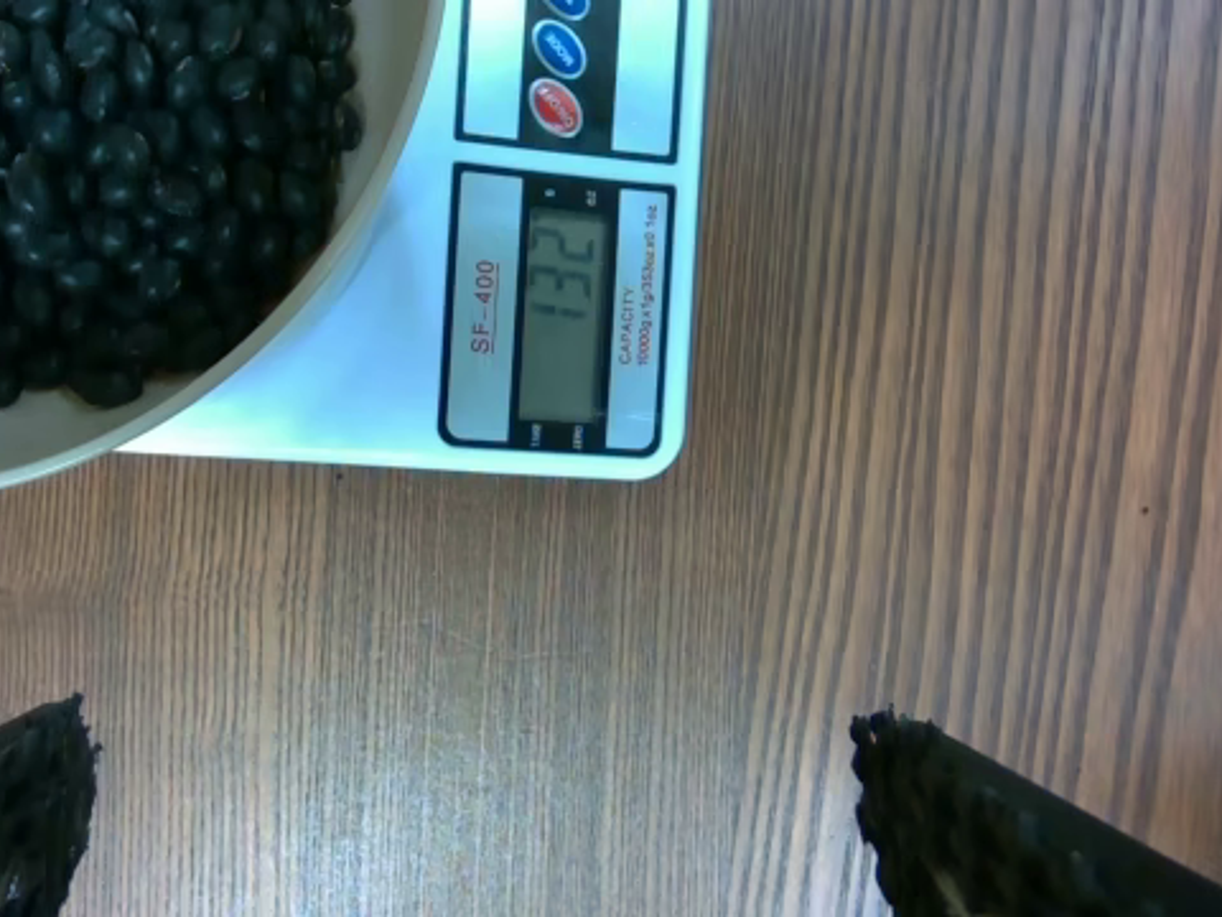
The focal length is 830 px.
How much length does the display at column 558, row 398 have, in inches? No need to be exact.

2 in

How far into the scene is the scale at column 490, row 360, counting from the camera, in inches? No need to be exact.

8 in

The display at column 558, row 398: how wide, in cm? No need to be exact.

2 cm

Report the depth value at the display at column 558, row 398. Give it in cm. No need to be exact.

20 cm

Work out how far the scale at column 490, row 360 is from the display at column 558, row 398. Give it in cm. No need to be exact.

2 cm

